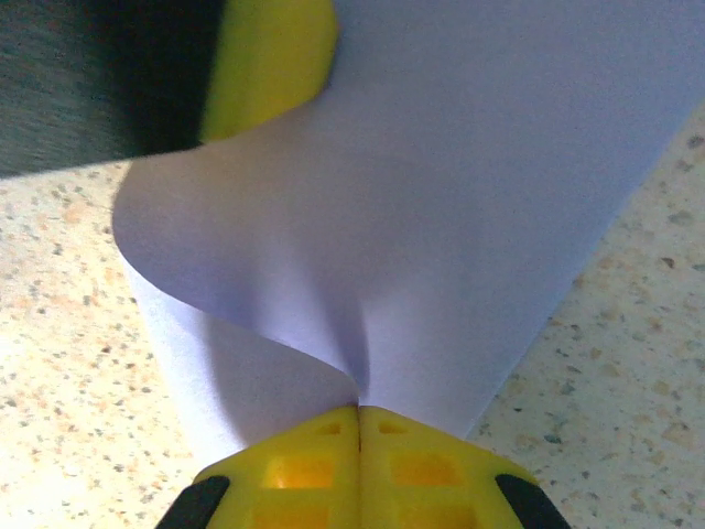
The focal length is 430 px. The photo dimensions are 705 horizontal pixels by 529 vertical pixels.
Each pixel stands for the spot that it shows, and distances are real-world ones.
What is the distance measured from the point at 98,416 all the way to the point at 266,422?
0.197 ft

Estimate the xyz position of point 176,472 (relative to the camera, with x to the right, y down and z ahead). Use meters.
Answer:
(-0.052, 0.059, 0.125)

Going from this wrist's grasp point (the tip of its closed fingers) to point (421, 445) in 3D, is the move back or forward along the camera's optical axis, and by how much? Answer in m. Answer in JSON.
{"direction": "back", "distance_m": 0.021}

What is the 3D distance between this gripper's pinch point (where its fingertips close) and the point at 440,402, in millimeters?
19

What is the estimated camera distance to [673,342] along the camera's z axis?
82mm

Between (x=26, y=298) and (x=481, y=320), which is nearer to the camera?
(x=481, y=320)

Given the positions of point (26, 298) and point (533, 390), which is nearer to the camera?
point (533, 390)

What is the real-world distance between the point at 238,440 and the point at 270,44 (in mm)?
95

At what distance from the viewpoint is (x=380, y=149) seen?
0.302 feet

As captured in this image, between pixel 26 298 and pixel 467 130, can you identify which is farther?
pixel 26 298

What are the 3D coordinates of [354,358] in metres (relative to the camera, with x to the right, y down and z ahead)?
(0.000, 0.021, 0.101)

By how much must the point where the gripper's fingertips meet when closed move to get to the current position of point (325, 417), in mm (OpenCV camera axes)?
(-7, -6, -10)

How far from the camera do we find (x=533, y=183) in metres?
0.08

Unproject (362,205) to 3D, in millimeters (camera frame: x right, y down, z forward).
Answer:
(2, -14, 95)

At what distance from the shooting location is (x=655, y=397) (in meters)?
0.08

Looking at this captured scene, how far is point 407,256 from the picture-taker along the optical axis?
0.308 ft

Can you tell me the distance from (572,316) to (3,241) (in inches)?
6.28

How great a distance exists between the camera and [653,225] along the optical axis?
0.08m

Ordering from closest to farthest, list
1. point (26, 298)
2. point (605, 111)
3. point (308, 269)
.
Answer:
point (605, 111)
point (308, 269)
point (26, 298)

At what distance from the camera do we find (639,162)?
0.08 meters

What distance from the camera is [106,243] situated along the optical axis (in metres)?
0.12

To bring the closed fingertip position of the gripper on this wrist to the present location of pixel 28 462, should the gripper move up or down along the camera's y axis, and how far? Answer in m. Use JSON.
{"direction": "down", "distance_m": 0.031}

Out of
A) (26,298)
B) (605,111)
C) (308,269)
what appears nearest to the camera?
(605,111)

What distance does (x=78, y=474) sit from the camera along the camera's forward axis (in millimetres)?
138

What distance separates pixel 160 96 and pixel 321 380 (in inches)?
2.78

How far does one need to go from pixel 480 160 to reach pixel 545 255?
2.3 centimetres

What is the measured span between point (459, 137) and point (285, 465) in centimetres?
7.0
